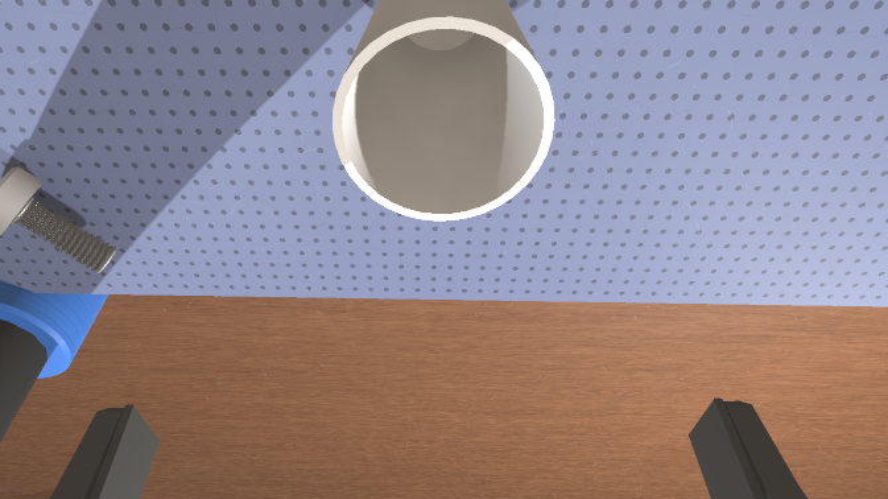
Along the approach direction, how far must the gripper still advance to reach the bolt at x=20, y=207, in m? 0.183m.
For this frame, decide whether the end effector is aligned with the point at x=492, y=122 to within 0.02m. No.
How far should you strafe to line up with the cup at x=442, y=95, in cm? 1.1cm to the right.
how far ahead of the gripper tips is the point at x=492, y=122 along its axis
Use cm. 13.6cm.
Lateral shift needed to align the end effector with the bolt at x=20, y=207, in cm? 21.0cm to the left.
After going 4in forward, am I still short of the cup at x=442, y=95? Yes.
